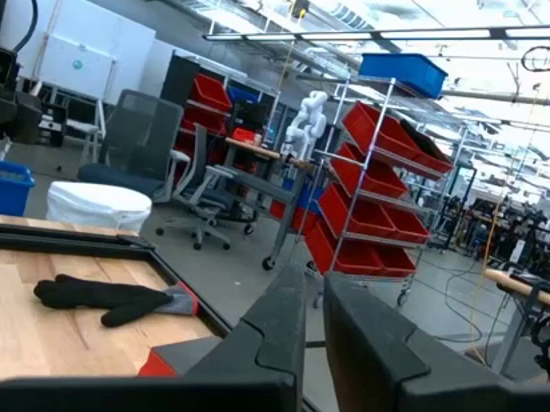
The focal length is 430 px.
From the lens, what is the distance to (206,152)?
3.80 metres

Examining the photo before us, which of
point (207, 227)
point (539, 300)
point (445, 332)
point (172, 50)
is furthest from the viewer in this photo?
point (172, 50)

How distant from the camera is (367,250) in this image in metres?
3.48

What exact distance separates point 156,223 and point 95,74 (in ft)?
5.62

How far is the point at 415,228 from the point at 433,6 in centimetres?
231.8

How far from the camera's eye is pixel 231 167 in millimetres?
4256

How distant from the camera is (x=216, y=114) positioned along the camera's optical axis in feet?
14.96

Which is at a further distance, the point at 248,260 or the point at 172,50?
the point at 172,50

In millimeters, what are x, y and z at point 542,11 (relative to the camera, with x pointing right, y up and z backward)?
(2367, 1724, -3813)

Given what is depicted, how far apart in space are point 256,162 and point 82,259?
3.65 meters

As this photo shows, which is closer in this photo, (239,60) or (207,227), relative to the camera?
(207,227)

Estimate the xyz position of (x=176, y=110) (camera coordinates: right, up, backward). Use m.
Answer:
(-0.710, 0.694, -3.128)

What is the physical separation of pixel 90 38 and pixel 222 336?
4452mm

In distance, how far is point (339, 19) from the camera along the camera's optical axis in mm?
4857

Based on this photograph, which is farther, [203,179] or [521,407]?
[203,179]

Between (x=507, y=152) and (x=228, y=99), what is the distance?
3.35 metres

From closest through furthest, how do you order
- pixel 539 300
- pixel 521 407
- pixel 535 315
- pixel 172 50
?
1. pixel 521 407
2. pixel 539 300
3. pixel 535 315
4. pixel 172 50

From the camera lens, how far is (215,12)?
504.8 centimetres

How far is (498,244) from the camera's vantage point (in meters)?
5.44

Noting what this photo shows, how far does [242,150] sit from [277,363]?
166.95 inches

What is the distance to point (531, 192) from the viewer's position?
5207mm

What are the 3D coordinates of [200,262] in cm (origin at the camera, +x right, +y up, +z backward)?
(-57.7, -43.7, -335.1)

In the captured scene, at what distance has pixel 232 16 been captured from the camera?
5.12 metres
